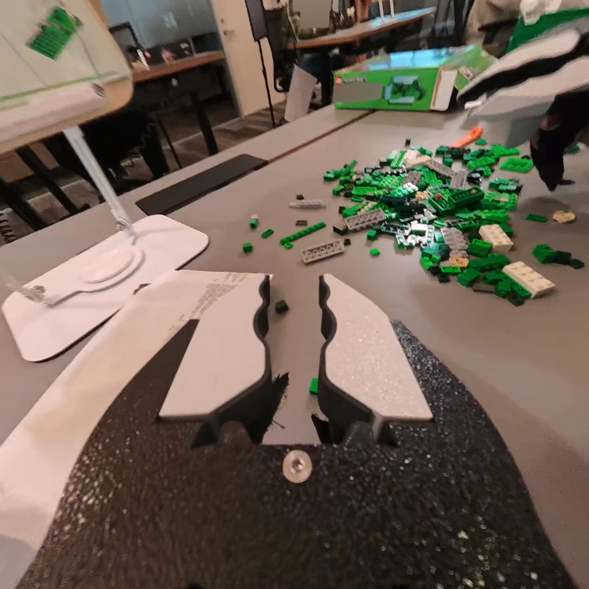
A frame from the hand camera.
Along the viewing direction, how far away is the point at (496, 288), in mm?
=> 213 millimeters
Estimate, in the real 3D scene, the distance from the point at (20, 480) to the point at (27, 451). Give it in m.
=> 0.017 meters
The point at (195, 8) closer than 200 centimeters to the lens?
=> Nope
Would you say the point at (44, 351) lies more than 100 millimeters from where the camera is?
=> Yep
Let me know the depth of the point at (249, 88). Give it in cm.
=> 363.6 centimeters
